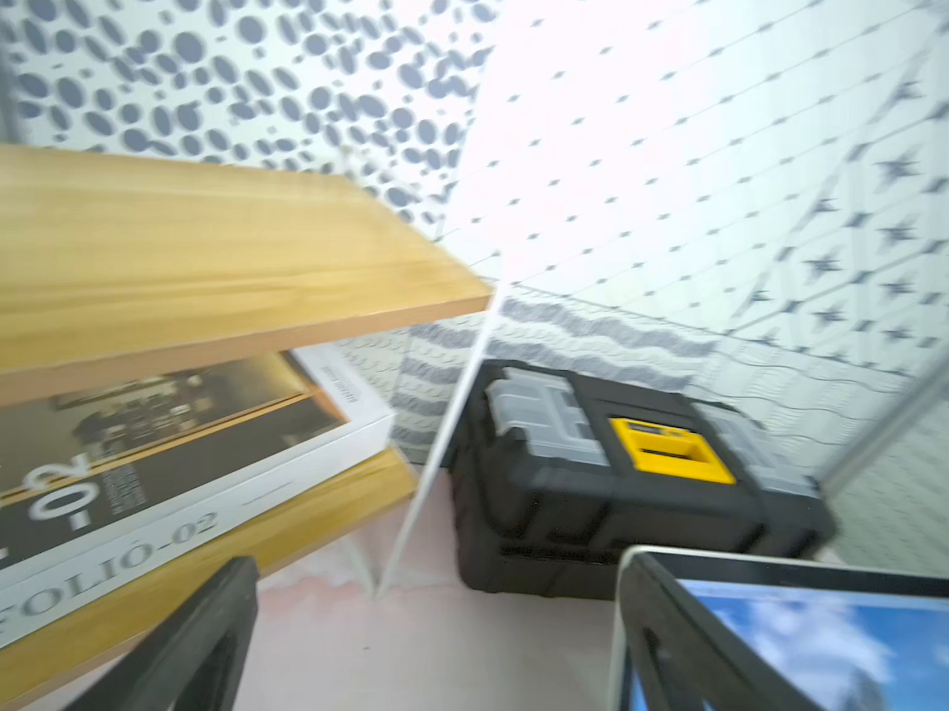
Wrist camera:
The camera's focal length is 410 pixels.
left or right of the gripper, the black-and-yellow toolbox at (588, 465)? Reply in plain English.

To line up with the black-and-yellow toolbox, the gripper must shift right.

If the hand keeps moving straight where it points, how far until the fingertips are level with the black-and-yellow toolbox, in cm? Reply in plain English.

The axial distance from the jaws to the black-and-yellow toolbox is 23.8 centimeters.

